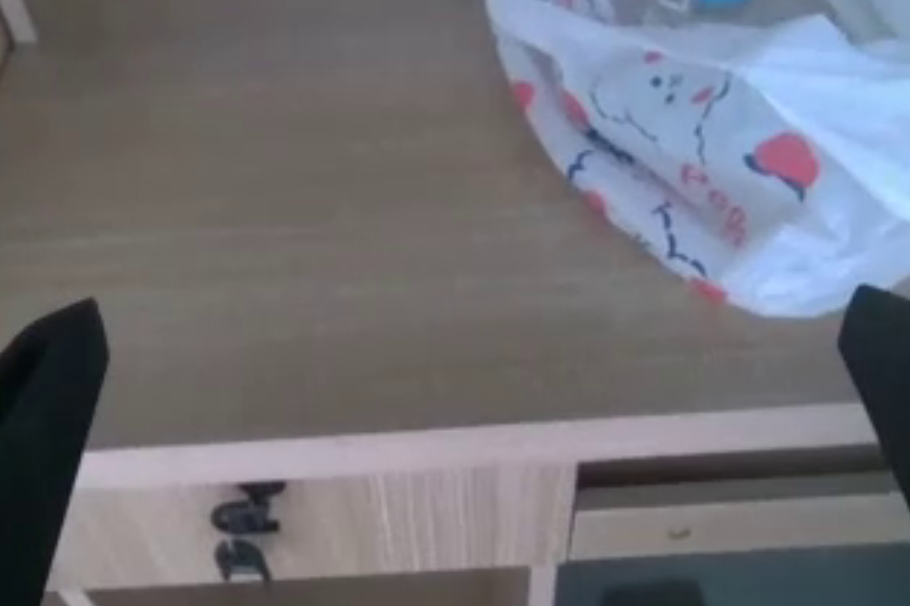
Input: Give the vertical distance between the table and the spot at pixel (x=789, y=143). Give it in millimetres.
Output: 80mm
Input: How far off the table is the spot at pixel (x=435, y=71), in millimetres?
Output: 0mm
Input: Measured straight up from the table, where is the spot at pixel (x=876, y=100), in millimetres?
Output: 102mm
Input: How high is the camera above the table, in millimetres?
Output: 319mm
